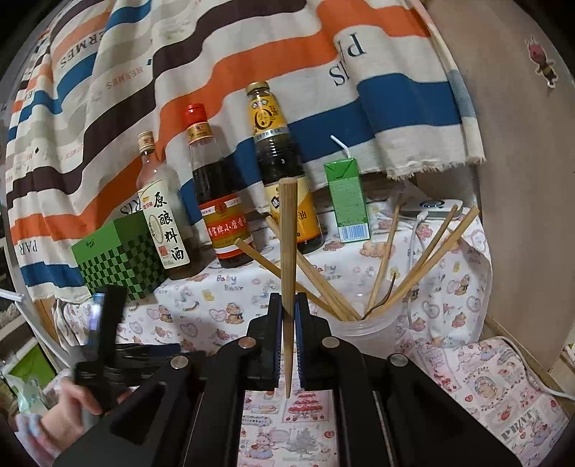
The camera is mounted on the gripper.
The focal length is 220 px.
distance from camera to the spot at pixel (x=446, y=143) (millimetres) = 205
farther object (the spot at pixel (x=220, y=181) | the spot at pixel (x=441, y=228)) = spot at pixel (x=220, y=181)
depth to the spot at pixel (x=265, y=403) (millimetres) = 224
the spot at pixel (x=127, y=98) depth (from camera) (millimetres) = 281
true distance the spot at pixel (x=446, y=143) to the spot at pixel (x=265, y=403) (millimetres) = 402
distance between the spot at pixel (x=441, y=228) and the spot at pixel (x=211, y=236) (millimetres) = 290
the spot at pixel (x=302, y=204) / the spot at pixel (x=127, y=98) distance (millimetres) = 416
the spot at pixel (x=302, y=204) z-depth (millimetres) = 275
